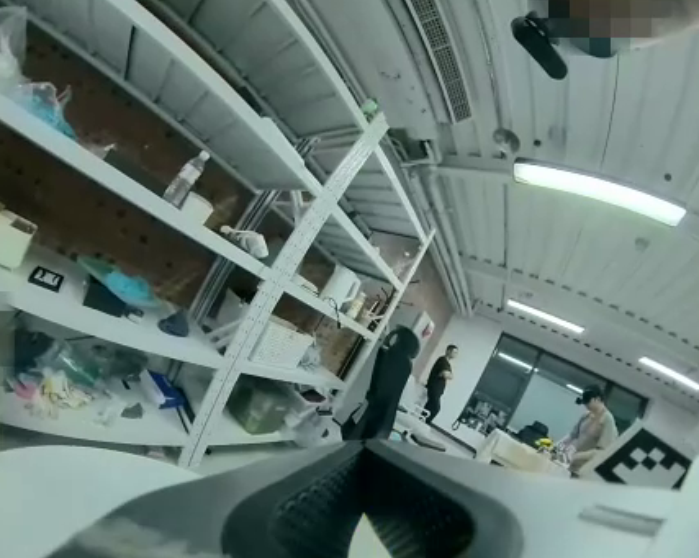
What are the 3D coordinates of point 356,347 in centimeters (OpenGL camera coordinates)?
(7.3, -76.2, -265.5)

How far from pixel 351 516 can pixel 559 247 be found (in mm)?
3260

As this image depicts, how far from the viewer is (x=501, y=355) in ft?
14.556

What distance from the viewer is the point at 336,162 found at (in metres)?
1.572

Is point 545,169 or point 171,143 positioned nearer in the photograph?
point 171,143

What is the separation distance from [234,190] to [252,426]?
1.346m

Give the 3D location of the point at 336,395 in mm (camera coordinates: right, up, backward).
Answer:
(-98, -847, -1672)

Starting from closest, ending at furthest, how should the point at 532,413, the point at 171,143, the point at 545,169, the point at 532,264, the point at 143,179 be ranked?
the point at 143,179, the point at 171,143, the point at 545,169, the point at 532,264, the point at 532,413

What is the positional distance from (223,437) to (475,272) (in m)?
3.691

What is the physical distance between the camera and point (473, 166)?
1.980 m

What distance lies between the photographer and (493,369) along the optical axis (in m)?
4.381

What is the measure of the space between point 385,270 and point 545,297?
9.024 ft

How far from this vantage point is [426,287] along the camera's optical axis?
3.651 m

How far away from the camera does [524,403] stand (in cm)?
382.7

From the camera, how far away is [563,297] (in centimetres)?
272.2

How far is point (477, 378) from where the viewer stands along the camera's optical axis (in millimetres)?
4370

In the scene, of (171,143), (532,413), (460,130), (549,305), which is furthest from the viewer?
(532,413)

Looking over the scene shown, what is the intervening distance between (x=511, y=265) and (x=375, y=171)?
278.0cm

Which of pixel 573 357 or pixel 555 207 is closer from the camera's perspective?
pixel 555 207

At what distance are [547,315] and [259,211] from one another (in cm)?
379.8

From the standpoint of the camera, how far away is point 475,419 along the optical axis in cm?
406.1

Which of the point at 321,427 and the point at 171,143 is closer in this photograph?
the point at 171,143

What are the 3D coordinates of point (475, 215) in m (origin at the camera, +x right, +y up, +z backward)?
(1.486, 0.789, -2.751)
